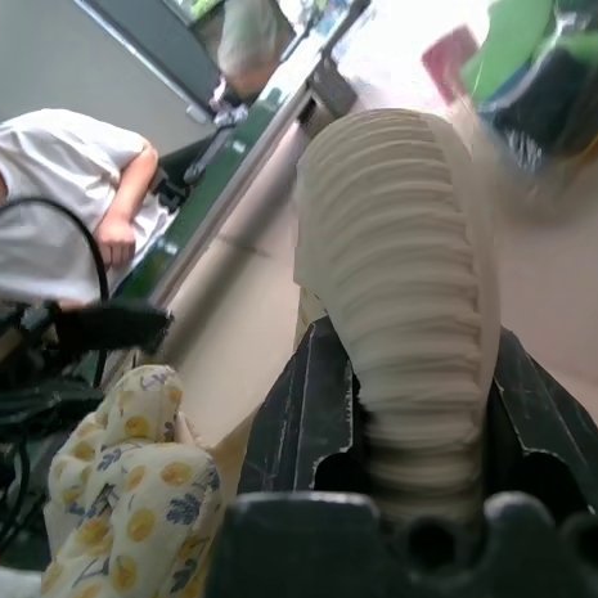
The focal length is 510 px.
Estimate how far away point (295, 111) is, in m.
0.560
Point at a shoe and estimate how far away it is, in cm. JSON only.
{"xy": [394, 250], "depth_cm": 6.9}
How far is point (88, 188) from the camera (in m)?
1.053
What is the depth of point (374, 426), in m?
0.065
